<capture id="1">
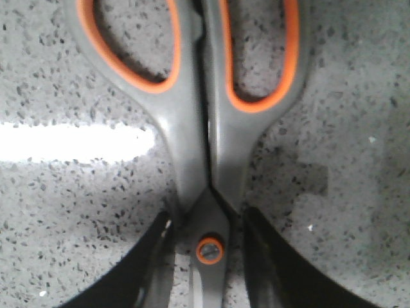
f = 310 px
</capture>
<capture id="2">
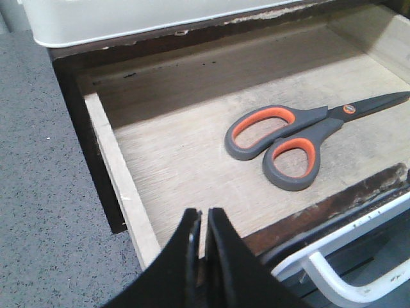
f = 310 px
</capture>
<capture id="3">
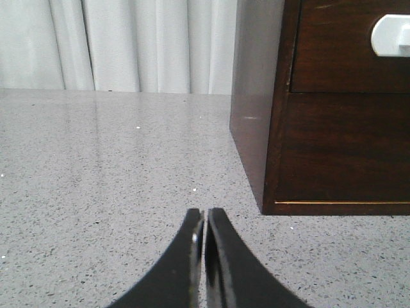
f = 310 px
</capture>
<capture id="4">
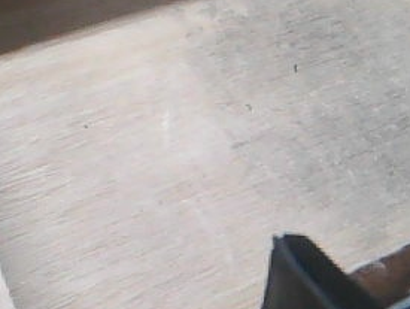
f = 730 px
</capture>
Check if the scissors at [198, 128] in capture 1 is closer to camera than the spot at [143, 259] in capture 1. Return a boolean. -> False
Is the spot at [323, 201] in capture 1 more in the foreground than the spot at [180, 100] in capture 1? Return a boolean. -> False
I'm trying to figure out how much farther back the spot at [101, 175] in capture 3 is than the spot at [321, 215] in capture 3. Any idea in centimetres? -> The gap is 6.6 centimeters.
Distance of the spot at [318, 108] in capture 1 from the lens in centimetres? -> Looks like 11.9 centimeters.
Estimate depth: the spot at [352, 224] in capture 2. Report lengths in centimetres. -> It's 16.4 centimeters away.
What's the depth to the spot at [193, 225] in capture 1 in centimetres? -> 11.9 centimeters, roughly.
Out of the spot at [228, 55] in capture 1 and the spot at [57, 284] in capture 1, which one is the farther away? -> The farther one is the spot at [57, 284] in capture 1.
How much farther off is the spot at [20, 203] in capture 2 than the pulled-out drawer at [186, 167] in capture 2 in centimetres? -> by 11.1 centimeters
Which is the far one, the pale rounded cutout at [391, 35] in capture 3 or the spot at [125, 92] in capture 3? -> The spot at [125, 92] in capture 3 is the more distant one.
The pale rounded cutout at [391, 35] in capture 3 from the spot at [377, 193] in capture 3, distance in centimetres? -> Around 13.8 centimeters.
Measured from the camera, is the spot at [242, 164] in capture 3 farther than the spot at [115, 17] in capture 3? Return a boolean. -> False
